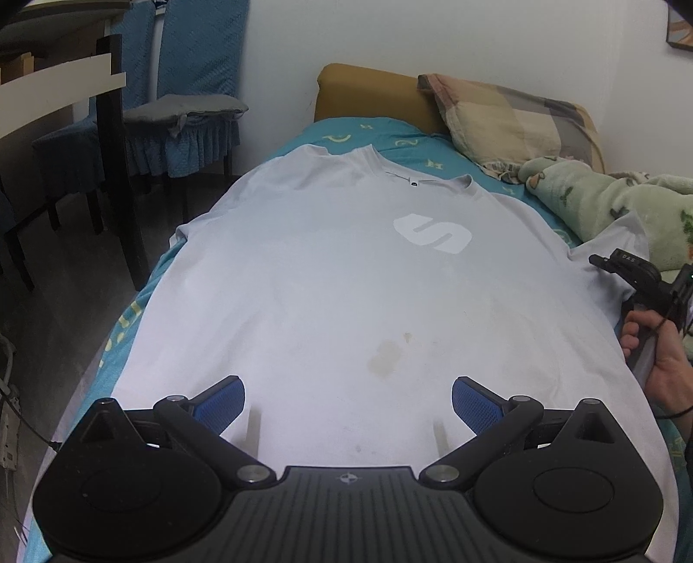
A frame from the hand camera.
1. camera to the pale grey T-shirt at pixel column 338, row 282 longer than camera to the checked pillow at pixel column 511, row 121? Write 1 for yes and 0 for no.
0
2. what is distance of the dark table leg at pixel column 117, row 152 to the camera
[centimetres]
I'd say 53.0 cm.
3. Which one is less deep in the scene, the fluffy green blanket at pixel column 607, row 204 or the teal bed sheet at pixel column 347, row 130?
The fluffy green blanket, it seems.
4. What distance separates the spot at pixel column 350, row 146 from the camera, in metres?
Maybe 0.640 m.
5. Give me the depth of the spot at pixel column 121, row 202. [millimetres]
The depth is 613 mm.
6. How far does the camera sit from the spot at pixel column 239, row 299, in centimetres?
The camera is 26.0 cm from the spot at pixel column 239, row 299.
